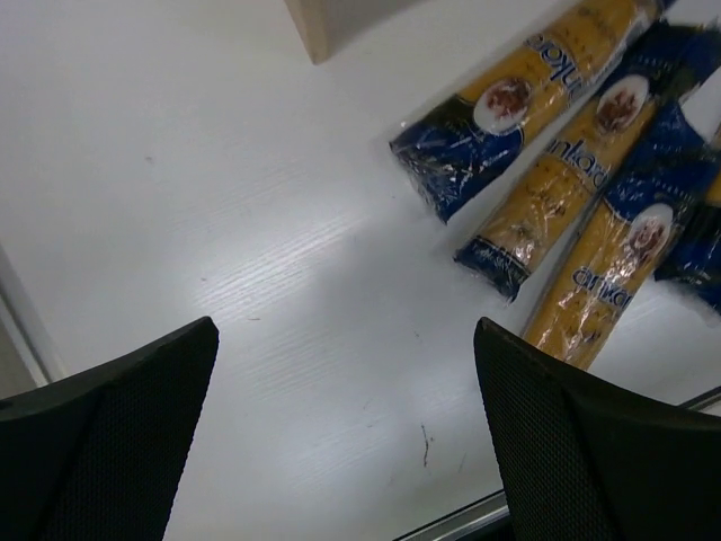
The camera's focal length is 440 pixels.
sideways alignment to the packet near (671, 61)	Right: 25.5 centimetres.
TCP advance needed to reach the packet near (671, 61)	27.8 centimetres.
